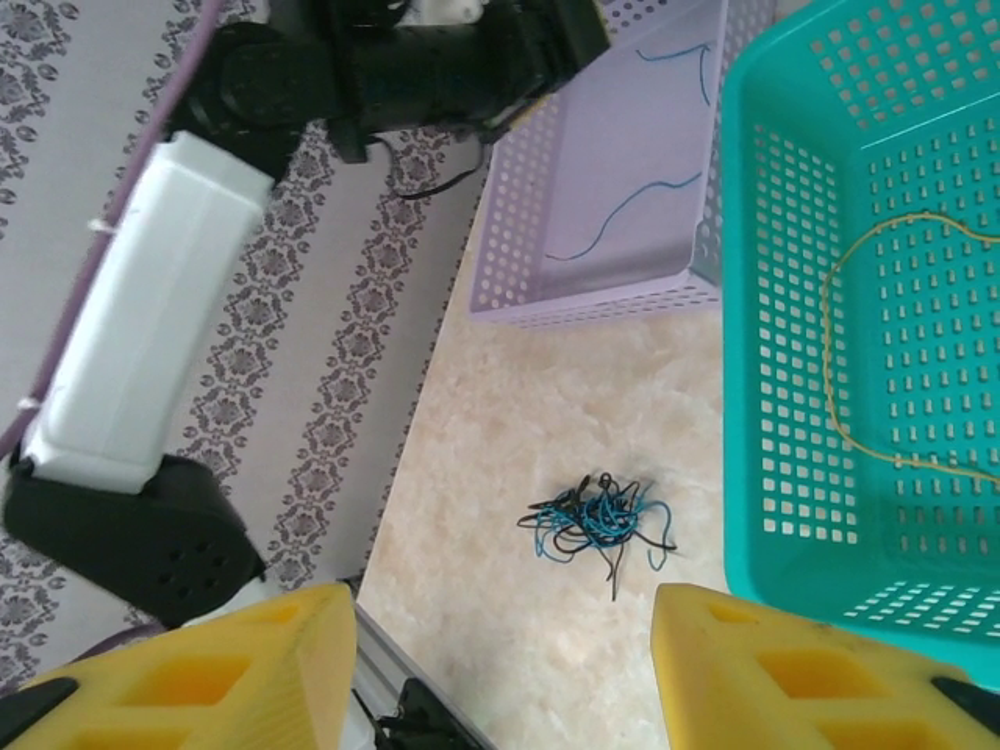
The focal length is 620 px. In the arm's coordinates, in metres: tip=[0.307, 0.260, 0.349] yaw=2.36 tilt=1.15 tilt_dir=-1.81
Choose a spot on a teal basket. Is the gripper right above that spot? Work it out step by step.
Teal basket: at (863, 105)
Spot straight below the gripper: (961, 643)
Error right in the picture ~ 0.022 m, ignoring height (the point only appears left of the landing spot because of the viewpoint)
Error up in the picture ~ 0.316 m
Picture right, in the arm's axes = (cos(yaw), sin(yaw)) = (cos(2.36), sin(2.36)) = (-0.710, 0.704)
Picture up, in the arm's axes = (-sin(yaw), cos(yaw)) = (-0.704, -0.710)
Move = error right * picture right + error up * picture up = 0.022 * (-0.710, 0.704) + 0.316 * (-0.704, -0.710) = (-0.238, -0.209) m
New position = tip + move = (0.307, 0.260) + (-0.238, -0.209) = (0.069, 0.051) m
Distance to move = sqrt((-0.238)**2 + (-0.209)**2) = 0.317 m
Lined up (within 0.02 m)? 0.317 >= 0.02, so no
